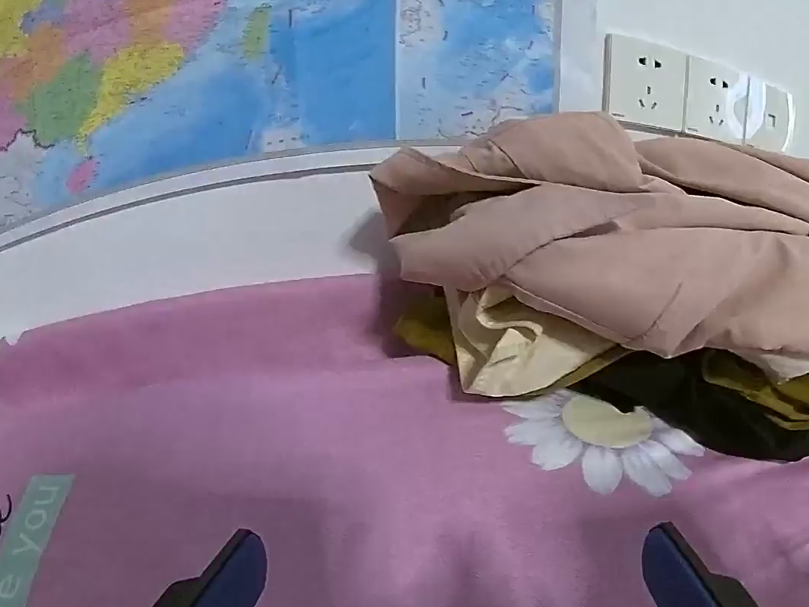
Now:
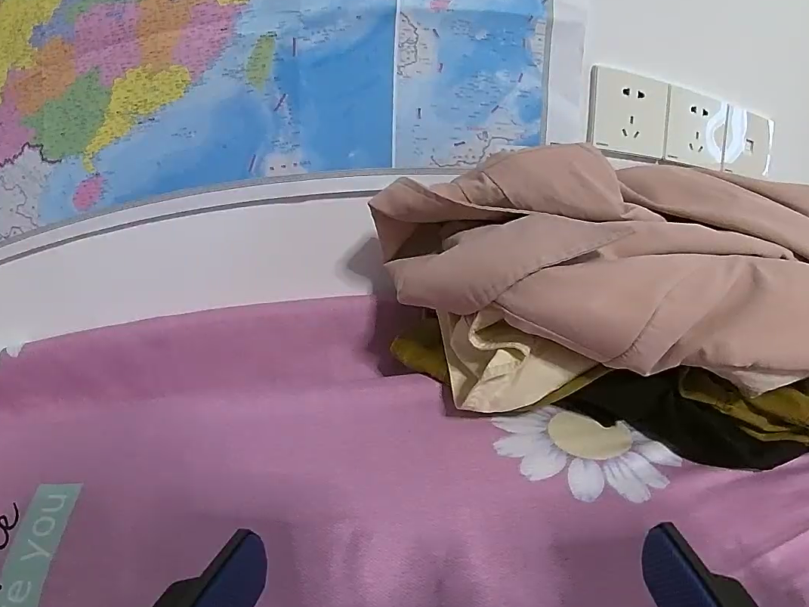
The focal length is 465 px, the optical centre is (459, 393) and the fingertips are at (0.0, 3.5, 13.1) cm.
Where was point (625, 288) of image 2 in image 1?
[644, 263]
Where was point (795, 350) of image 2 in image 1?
out of view
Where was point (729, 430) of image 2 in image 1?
[755, 418]
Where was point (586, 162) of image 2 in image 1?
[601, 131]
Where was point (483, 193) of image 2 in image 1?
[491, 162]
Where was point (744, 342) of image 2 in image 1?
[771, 324]
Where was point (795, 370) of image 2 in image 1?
out of view
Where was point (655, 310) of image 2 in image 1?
[677, 287]
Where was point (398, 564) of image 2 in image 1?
[397, 562]
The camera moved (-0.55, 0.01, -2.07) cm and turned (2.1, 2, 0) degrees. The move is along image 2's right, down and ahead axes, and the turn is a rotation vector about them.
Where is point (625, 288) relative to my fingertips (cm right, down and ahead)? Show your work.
Same point in image 1: (644, 263)
Lens distortion: too large to triangulate
Estimated depth ≈ 25.5 cm
Right of the camera ≈ 9.7 cm
Down from the camera ≈ -6.1 cm
Offset = (right, down, depth) - fingertips = (9.7, -6.1, 25.5) - (0.0, 3.5, 13.1) = (9.7, -9.6, 12.4) cm
Would the fingertips close on that exact spot? no
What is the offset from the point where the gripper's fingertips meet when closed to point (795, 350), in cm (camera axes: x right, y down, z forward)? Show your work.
Same point in image 1: out of view, so can't triangulate
Estimated depth ≈ 24.4 cm
Right of the camera ≈ 22.0 cm
Down from the camera ≈ -2.8 cm
Offset = (right, down, depth) - fingertips = (22.0, -2.8, 24.4) - (0.0, 3.5, 13.1) = (22.0, -6.3, 11.3) cm
Would the fingertips close on that exact spot? no
